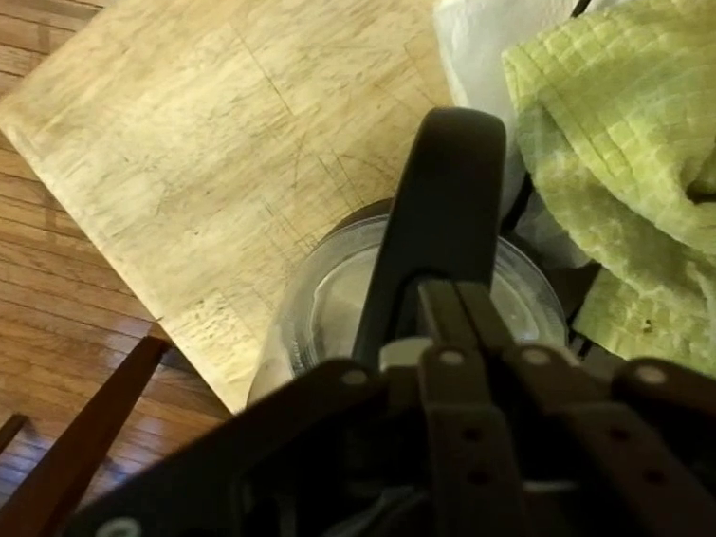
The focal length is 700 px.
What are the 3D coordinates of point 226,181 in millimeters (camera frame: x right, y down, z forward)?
(-80, -53, 418)

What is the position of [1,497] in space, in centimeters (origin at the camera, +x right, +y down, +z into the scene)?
(-105.0, 67.4, 202.1)

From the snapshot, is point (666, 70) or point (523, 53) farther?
point (523, 53)

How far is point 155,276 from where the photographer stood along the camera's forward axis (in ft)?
1.51

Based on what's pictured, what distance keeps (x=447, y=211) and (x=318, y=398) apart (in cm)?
13.6

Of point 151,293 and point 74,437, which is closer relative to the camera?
point 151,293

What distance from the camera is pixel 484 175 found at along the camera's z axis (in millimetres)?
249

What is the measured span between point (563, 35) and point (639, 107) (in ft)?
0.15

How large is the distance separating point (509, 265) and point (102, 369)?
157.4 cm

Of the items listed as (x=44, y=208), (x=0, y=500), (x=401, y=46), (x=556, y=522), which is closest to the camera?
(x=556, y=522)

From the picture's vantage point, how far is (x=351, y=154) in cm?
39.6

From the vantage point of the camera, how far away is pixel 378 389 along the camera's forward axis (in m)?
0.12

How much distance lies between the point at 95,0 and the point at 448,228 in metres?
1.30

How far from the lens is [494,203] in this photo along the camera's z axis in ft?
0.80

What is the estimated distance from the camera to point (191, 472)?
0.315 ft

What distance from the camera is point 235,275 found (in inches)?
17.57

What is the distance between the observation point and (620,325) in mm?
366

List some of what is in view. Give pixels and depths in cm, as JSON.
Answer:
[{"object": "crumpled green cloth", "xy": [666, 114], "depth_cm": 30.0}]
